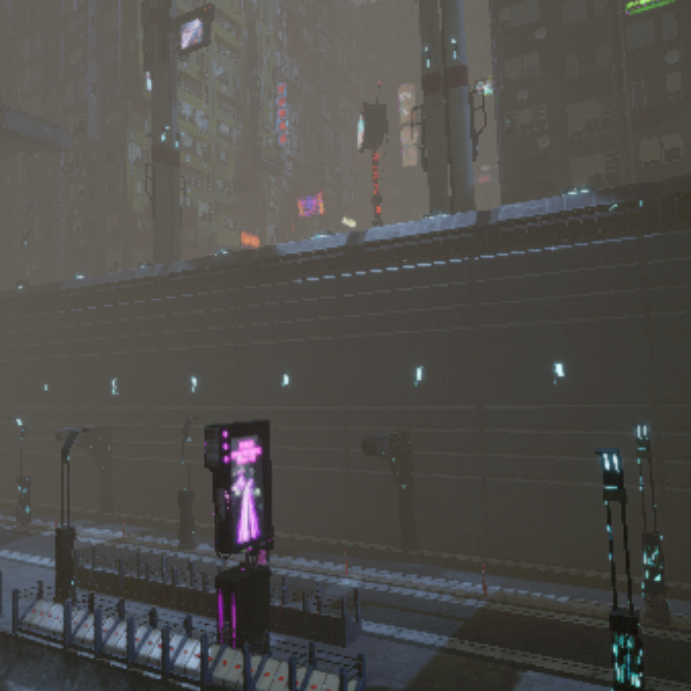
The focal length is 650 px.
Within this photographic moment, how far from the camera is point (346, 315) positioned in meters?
30.0

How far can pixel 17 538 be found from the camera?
29.7m

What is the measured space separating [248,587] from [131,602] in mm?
6917

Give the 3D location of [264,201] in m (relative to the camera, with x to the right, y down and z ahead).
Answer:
(-9.25, -15.94, 70.93)

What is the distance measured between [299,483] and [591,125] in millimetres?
24413

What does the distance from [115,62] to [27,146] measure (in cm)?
1131

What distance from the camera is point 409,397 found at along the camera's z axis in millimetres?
28779

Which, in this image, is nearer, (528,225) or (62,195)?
(528,225)

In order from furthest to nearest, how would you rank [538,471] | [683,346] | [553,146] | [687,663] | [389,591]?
[553,146], [538,471], [683,346], [389,591], [687,663]

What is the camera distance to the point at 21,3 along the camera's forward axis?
56501 mm

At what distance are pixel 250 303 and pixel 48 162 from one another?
114 ft

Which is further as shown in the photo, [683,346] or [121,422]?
[121,422]

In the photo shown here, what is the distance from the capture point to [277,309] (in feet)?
104

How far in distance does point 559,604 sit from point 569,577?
316 cm

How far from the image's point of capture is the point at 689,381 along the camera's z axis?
24398 mm

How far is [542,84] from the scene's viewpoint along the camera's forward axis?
119 feet

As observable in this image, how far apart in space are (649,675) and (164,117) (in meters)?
37.2

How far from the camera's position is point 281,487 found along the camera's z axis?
3148 cm

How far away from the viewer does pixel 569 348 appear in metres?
26.1

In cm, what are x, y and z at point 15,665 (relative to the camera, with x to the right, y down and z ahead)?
(-930, 895, 1746)

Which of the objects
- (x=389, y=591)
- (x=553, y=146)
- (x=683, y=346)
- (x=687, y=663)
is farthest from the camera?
(x=553, y=146)

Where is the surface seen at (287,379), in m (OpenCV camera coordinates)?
(-2.99, 1.58, 31.41)

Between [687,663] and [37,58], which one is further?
[37,58]
